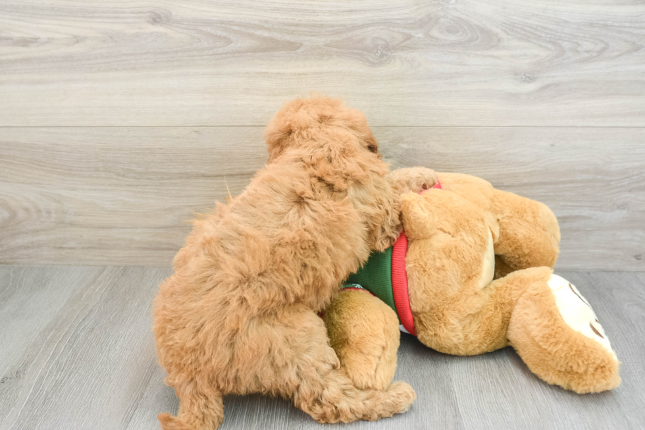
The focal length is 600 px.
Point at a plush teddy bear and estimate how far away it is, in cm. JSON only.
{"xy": [470, 290], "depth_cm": 59.8}
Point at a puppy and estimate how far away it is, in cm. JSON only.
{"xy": [282, 273], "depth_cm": 51.3}
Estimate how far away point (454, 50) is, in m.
0.696
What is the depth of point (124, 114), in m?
0.748
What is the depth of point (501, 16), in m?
0.684
